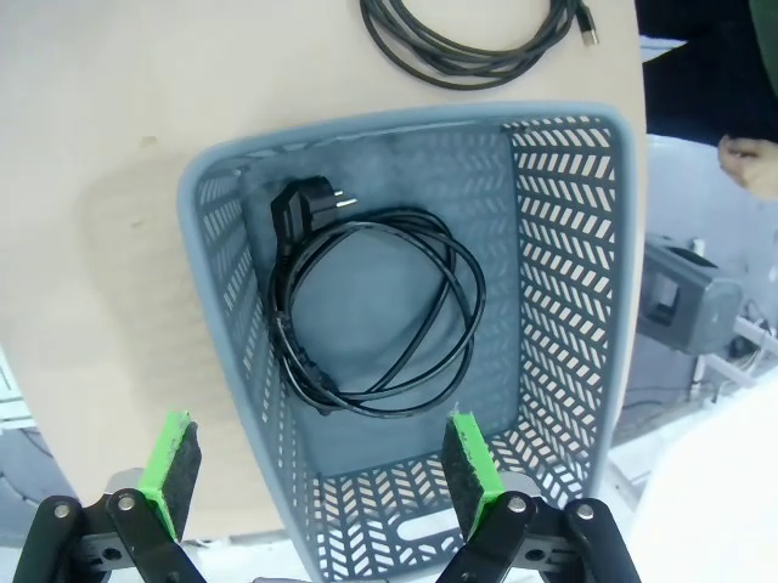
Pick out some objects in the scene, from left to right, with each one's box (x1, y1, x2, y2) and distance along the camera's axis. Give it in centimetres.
1. gray plastic box: [179, 103, 637, 581]; 28.7 cm
2. black power cord: [269, 176, 485, 419]; 26.6 cm
3. black power cord: [360, 0, 598, 91]; 25.6 cm

